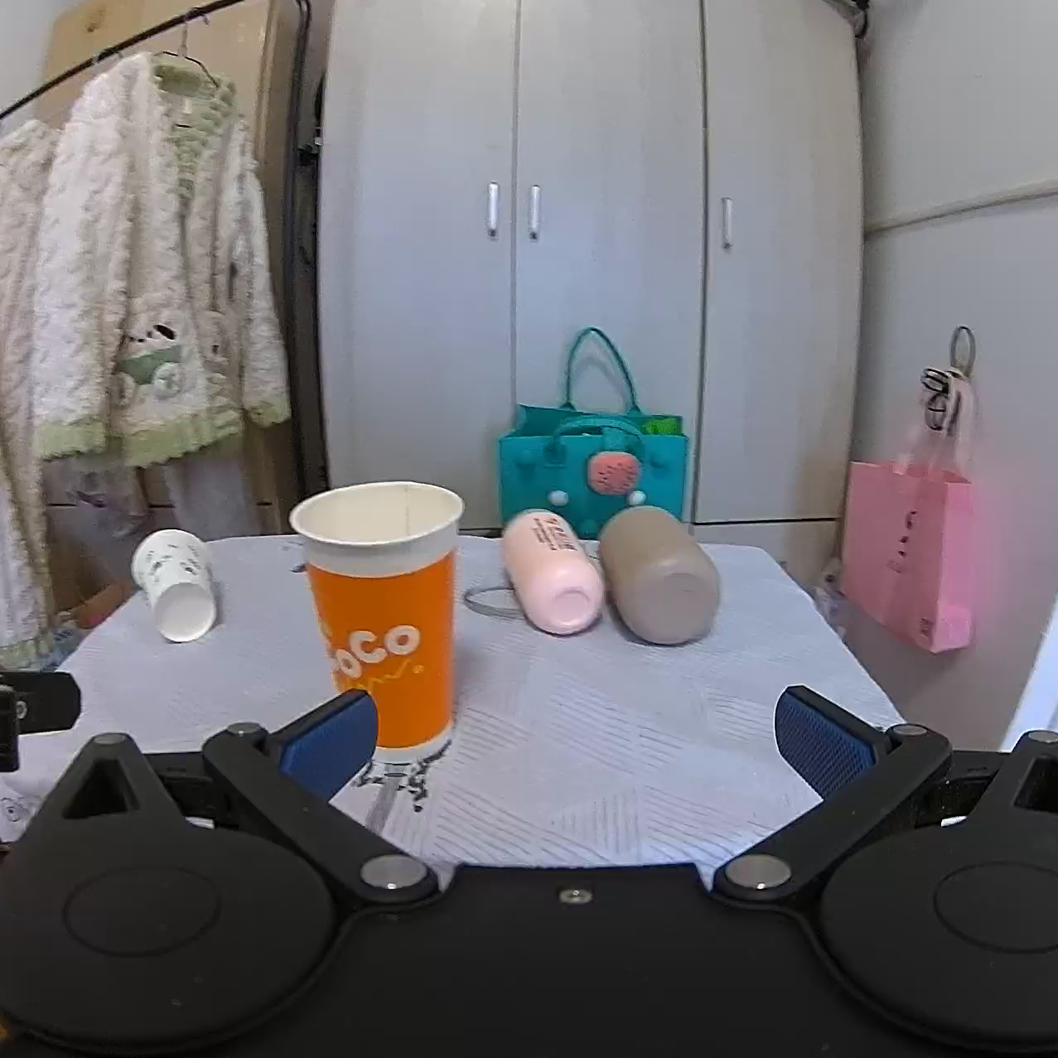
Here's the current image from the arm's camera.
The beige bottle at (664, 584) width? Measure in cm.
Roughly 7.4 cm

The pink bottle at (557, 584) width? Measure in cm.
Roughly 5.9 cm

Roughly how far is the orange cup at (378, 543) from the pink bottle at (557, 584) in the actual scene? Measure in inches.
Roughly 7.6 in

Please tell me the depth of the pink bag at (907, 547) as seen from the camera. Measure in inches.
Roughly 35.2 in

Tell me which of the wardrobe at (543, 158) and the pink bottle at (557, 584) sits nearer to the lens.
The pink bottle

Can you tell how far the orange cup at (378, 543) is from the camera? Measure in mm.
Roughly 251 mm

